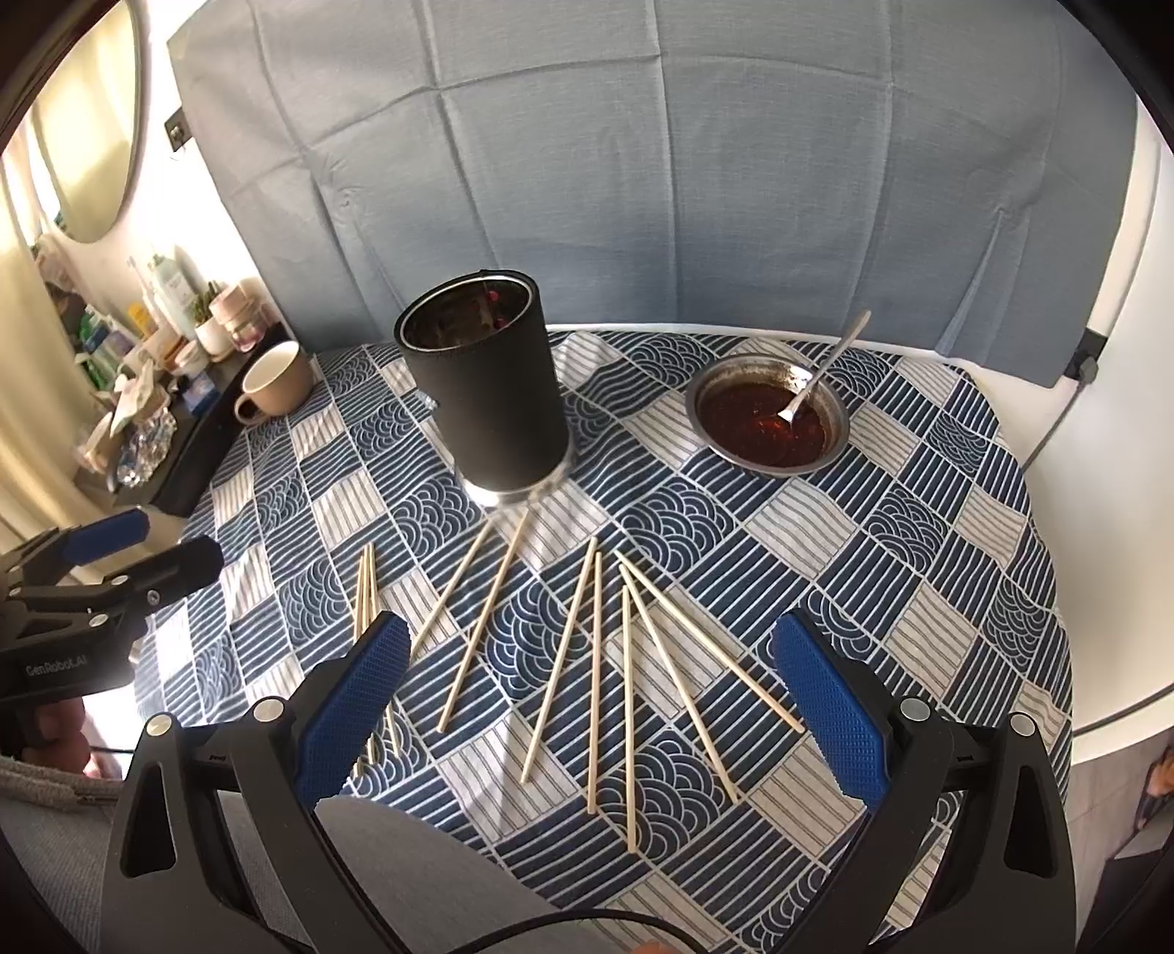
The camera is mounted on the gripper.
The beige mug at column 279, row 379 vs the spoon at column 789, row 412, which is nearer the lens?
The spoon.
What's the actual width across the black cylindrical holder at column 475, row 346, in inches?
~3.7 inches.
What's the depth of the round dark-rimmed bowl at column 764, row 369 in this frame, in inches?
~15.8 inches.
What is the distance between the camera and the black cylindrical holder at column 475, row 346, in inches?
~10.3 inches.
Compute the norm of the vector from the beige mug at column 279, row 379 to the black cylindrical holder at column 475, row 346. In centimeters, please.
~38.2 centimeters.
